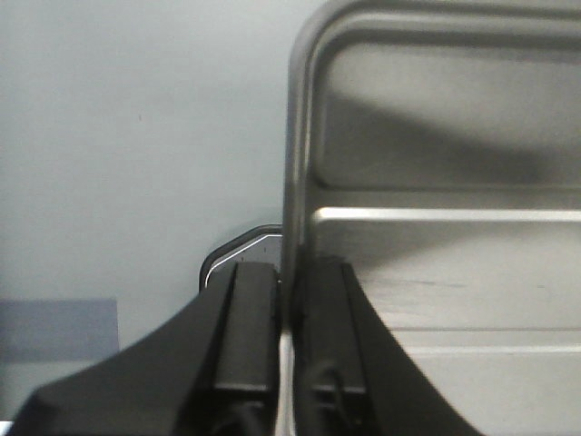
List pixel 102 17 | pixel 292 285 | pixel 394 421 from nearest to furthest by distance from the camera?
pixel 394 421
pixel 292 285
pixel 102 17

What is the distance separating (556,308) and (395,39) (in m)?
0.099

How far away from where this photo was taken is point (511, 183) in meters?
0.132

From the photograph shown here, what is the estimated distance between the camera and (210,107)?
91.8cm

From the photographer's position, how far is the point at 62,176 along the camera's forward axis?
947 millimetres

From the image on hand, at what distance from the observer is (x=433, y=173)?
129 millimetres

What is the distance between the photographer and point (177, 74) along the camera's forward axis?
35.95 inches

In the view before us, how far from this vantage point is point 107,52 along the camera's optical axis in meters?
0.909

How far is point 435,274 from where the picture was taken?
0.137 metres

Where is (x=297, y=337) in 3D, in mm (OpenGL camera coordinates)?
(4, -32, -104)

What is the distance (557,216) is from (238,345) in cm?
10.6

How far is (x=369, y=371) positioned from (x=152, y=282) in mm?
1002

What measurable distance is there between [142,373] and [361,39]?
96 mm

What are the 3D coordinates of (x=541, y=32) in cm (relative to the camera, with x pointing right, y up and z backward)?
(7.0, 4.4, -12.0)

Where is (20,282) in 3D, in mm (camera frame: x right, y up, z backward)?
(-577, -187, -1007)

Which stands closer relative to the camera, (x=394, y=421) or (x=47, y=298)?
(x=394, y=421)

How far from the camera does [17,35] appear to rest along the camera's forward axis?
0.906m

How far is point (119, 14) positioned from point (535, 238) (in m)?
0.934

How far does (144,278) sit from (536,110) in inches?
38.73

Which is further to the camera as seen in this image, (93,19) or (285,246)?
(93,19)

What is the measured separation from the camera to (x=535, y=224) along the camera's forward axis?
0.135 meters

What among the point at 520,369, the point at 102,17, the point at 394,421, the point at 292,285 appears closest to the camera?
the point at 394,421
